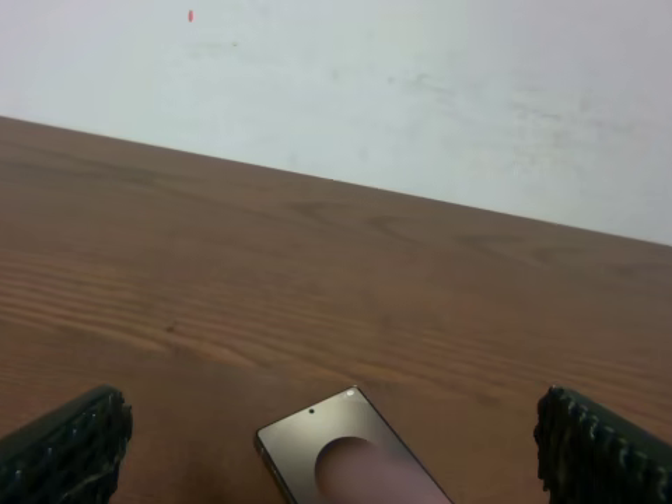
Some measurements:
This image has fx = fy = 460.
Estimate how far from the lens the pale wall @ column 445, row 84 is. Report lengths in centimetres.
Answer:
approximately 54.9 centimetres
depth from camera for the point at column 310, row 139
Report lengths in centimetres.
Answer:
approximately 58.9 centimetres
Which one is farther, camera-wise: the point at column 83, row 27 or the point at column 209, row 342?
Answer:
the point at column 83, row 27
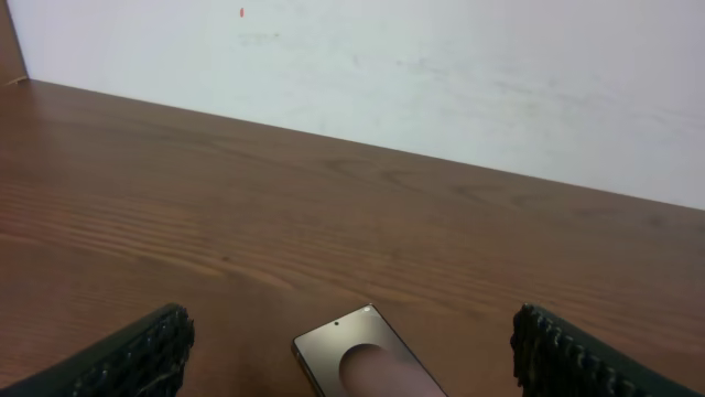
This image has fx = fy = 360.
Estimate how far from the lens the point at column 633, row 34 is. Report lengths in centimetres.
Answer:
approximately 51.6 centimetres
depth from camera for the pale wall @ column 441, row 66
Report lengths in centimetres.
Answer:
approximately 54.9 centimetres
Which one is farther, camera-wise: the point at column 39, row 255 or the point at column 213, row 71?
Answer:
the point at column 213, row 71
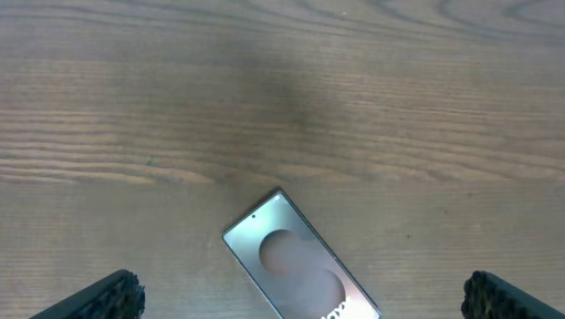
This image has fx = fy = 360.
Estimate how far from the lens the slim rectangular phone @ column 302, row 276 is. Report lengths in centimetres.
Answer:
approximately 35.1 centimetres
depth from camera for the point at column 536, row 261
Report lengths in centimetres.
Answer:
approximately 37.8 centimetres
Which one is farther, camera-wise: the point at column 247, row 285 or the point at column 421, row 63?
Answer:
the point at column 421, row 63
